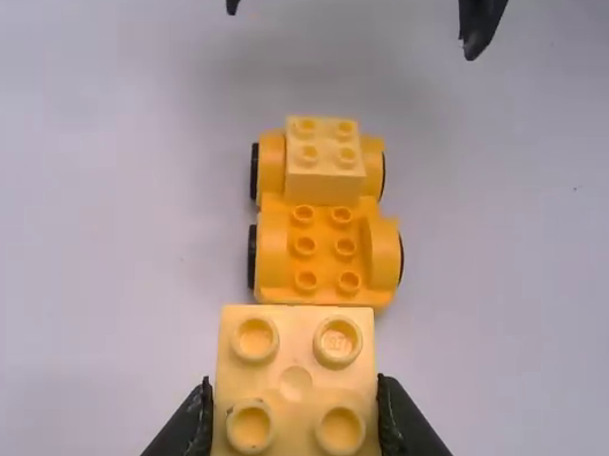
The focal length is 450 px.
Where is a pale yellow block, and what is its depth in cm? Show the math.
Location: (324, 165)
Edges: (287, 160), (364, 161)
Apparent span = sqrt((364 - 287)^2 + (161 - 160)^2) = 77 px
Real span: about 3.2 cm
Distance from the camera = focal length * real span / apparent span = 450 * 3.2 / 77 = 18.7 cm
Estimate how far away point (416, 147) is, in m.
0.247
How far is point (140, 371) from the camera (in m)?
0.169
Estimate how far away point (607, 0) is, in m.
0.357
